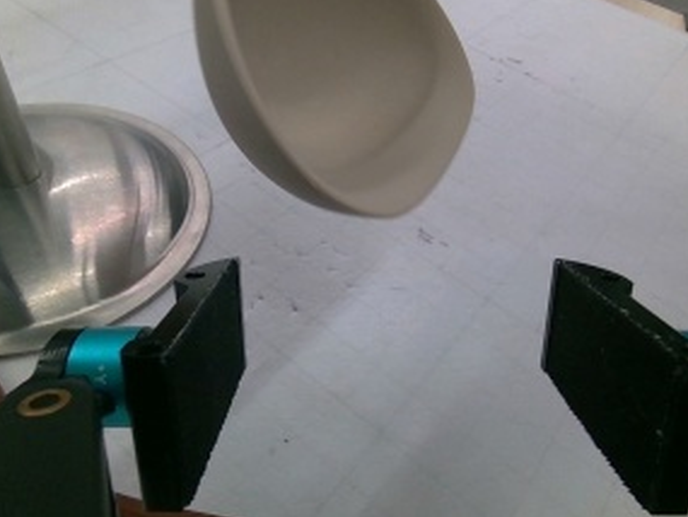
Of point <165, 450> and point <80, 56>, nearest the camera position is point <165, 450>.
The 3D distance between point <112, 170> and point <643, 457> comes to 0.229 m.
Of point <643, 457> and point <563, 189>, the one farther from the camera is point <563, 189>.
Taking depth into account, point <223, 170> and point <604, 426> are 0.208 m apart.
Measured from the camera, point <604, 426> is 0.087 m away.
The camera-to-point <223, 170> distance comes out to 0.254 m.
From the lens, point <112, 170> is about 0.237 m away.
